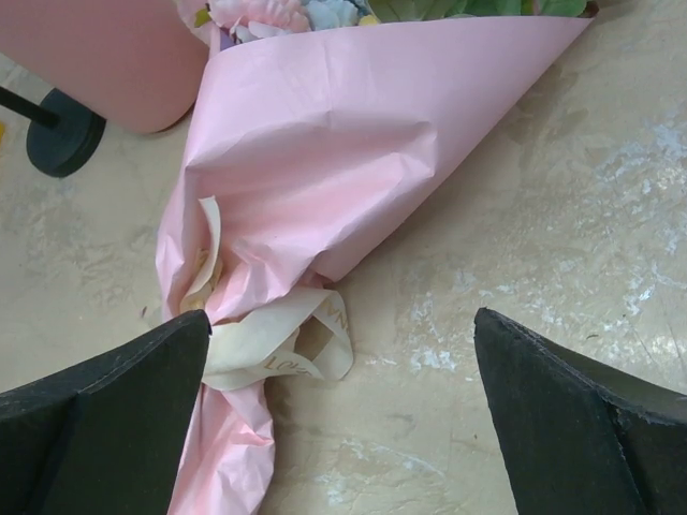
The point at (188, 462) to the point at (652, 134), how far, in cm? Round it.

34

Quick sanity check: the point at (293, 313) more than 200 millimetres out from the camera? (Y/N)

Y

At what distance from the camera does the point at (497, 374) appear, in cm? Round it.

13

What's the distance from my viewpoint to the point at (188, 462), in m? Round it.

0.29

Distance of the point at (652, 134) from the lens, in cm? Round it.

28

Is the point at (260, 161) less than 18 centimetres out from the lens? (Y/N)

N

